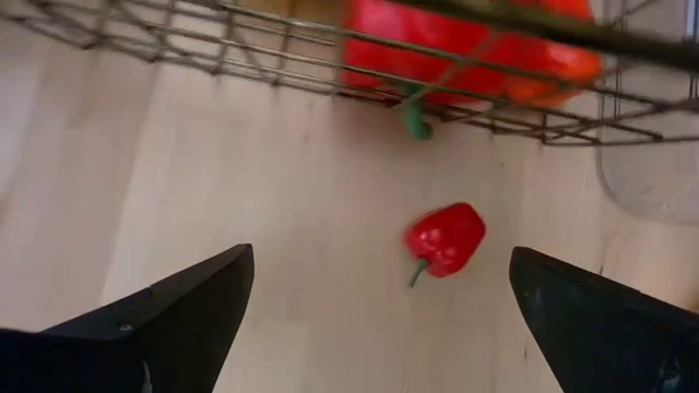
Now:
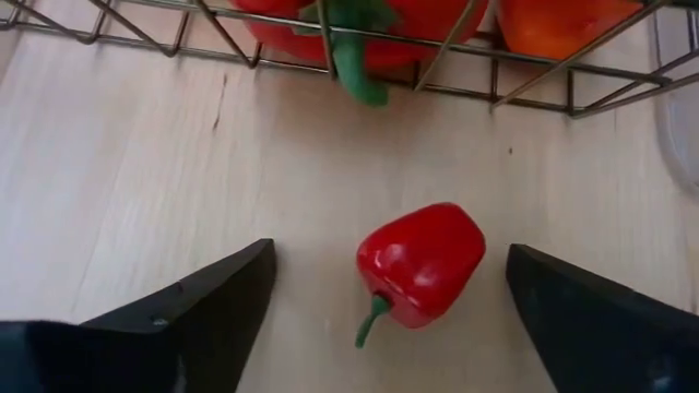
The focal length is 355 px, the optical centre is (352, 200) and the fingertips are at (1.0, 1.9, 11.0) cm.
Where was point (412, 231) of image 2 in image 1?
[444, 220]
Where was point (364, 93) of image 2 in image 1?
[419, 134]
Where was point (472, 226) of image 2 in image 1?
[478, 218]
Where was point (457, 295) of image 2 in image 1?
[468, 259]
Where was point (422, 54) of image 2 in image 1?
[453, 103]
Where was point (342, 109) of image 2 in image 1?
[393, 131]
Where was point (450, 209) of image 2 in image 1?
[466, 206]
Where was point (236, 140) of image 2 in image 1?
[320, 149]
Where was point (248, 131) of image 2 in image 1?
[328, 144]
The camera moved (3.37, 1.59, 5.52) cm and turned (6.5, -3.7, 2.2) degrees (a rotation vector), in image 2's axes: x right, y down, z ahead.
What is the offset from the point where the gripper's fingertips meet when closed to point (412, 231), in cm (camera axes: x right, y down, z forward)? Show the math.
In image 1: (444, 220)
Lens distortion: small
With the camera's turn undone = (444, 220) rotated by (-6.5, 3.7, -2.2) degrees = (472, 257)
Parallax in x = 472 - 412 = 60 px
Pixels from centre = 472 - 352 = 120 px
Depth = (focal length * move right - pixels from centre * move ahead) / parallax = (355 * 3.37 - 120 * 5.52) / 60 = (1196.35 - 662.4) / 60 = 533.95 / 60 = 8.9 cm
Right of the camera = (x - centre x) * depth / focal length = (412 - 352) * 8.9 / 355 = 1.5 cm
Down from the camera = (y - centre y) * depth / focal length = (231 - 200) * 8.9 / 355 = 0.8 cm
Offset = (right, down, depth) - fingertips = (1.5, 0.8, 8.9) - (1.0, 1.9, 11.0) = (0.5, -1.1, -2.1) cm
Is that point where the fingertips would close? maybe
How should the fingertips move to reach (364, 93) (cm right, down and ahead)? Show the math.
In image 1: (419, 134)
Lens distortion: small
With the camera's turn undone = (419, 134) rotated by (-6.5, 3.7, -2.2) degrees = (440, 171)
Parallax in y = 171 - 93 = 78 px
Pixels from centre = 171 - 200 = -29 px
Depth = (focal length * move down - pixels from centre * move ahead) / parallax = (355 * 1.59 - (-29) * 5.52) / 78 = (564.45 - (-160.08)) / 78 = 724.53 / 78 = 9.3 cm
Right of the camera = (x - centre x) * depth / focal length = (364 - 352) * 9.3 / 355 = 0.3 cm
Down from the camera = (y - centre y) * depth / focal length = (93 - 200) * 9.3 / 355 = -2.8 cm
Offset = (right, down, depth) - fingertips = (0.3, -2.8, 9.3) - (1.0, 1.9, 11.0) = (-0.7, -4.7, -1.7) cm
Is that point where the fingertips would close? no
